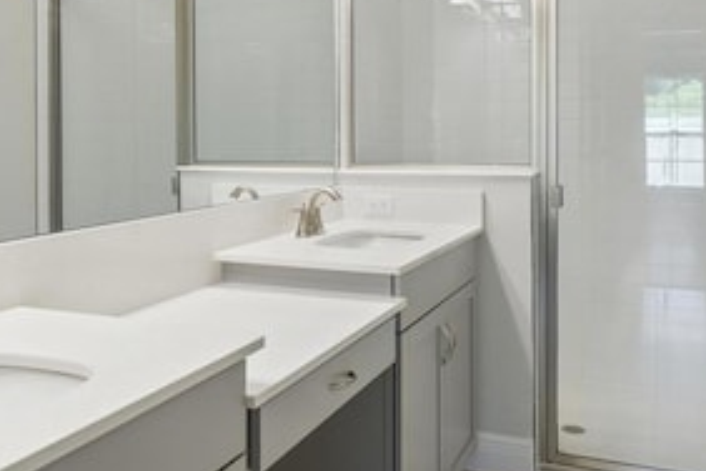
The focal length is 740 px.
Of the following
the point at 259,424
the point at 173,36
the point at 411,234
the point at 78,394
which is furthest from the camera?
the point at 411,234

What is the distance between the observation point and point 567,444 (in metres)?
2.76

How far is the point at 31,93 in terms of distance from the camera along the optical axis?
142cm

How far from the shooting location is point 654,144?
2577 mm

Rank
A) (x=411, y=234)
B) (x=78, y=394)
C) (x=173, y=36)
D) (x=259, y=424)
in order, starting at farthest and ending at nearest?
(x=411, y=234) → (x=173, y=36) → (x=259, y=424) → (x=78, y=394)

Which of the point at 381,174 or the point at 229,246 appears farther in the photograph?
the point at 381,174

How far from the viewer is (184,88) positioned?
1933mm

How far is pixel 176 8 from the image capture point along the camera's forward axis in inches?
72.6

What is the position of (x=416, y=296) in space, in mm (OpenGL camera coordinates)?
(170, -154, -2043)

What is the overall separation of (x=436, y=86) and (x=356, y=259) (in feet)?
3.99

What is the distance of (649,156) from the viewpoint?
2.59 metres

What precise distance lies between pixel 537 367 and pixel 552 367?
8cm

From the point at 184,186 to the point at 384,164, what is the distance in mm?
1155

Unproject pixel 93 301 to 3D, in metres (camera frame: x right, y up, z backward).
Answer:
(-0.56, -0.13, -1.61)

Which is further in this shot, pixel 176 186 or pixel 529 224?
pixel 529 224

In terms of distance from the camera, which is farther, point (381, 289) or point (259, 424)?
point (381, 289)

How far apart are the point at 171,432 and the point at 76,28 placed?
91 cm

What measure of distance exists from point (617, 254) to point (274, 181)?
4.08ft

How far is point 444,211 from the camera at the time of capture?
8.67ft

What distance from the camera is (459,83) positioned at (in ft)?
9.55

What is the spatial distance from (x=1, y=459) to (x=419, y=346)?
4.60ft

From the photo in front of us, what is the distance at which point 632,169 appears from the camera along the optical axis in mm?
2615

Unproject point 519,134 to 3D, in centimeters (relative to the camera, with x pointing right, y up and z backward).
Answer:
(62, 39, -276)
